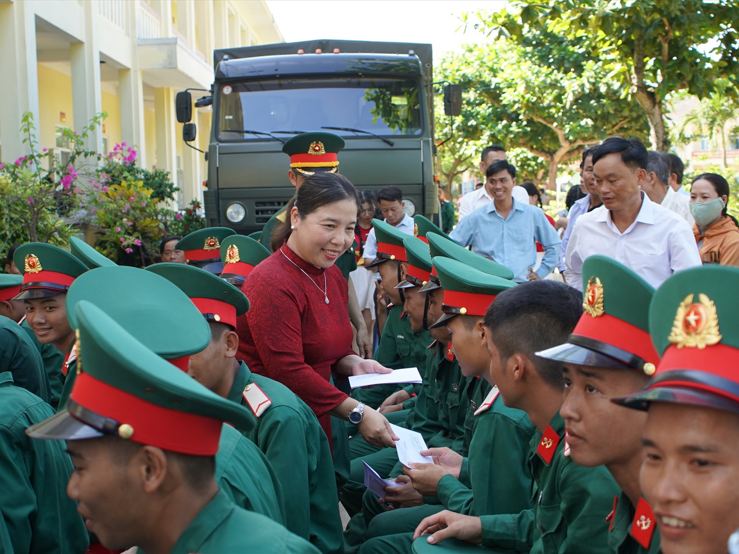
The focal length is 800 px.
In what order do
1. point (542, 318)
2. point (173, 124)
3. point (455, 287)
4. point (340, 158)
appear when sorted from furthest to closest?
point (173, 124) > point (340, 158) > point (455, 287) > point (542, 318)

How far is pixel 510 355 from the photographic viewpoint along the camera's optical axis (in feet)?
8.41

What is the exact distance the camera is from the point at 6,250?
8.19m

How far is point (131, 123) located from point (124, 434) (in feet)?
46.4

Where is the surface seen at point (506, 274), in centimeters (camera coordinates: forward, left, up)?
(412, -69, 1)

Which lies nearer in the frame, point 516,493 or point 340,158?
point 516,493

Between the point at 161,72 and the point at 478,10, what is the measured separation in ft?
29.2

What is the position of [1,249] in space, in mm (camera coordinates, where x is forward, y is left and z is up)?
(8160, 3810, 288)

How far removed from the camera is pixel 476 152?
2342 centimetres

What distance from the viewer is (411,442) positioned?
3.38 meters

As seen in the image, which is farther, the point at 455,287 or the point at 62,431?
the point at 455,287

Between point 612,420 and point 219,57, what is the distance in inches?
294

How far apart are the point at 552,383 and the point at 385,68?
617 centimetres

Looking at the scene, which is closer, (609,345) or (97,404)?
(97,404)

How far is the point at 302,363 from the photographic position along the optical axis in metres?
3.26

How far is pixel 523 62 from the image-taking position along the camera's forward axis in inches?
826

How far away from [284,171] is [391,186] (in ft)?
3.69

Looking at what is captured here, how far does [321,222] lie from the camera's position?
3.40m

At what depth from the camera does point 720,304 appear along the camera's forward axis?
151cm

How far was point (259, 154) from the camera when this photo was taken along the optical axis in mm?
8012

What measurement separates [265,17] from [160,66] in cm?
1208

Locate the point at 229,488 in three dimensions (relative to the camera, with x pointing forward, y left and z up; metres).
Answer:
(2.18, 0.38, -0.58)

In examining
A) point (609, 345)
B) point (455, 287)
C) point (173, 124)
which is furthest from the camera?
point (173, 124)
